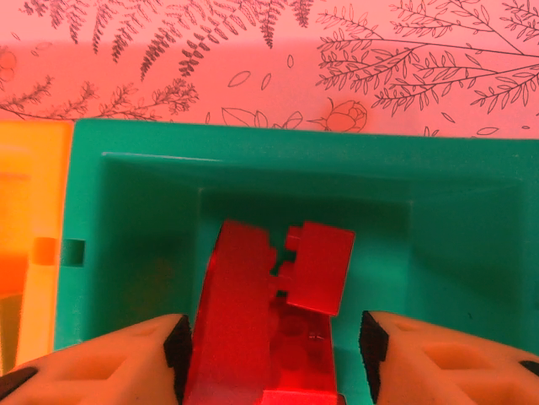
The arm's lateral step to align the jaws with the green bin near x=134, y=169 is 4.1 cm to the left.
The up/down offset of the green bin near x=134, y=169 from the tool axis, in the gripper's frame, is 4.0 cm up.
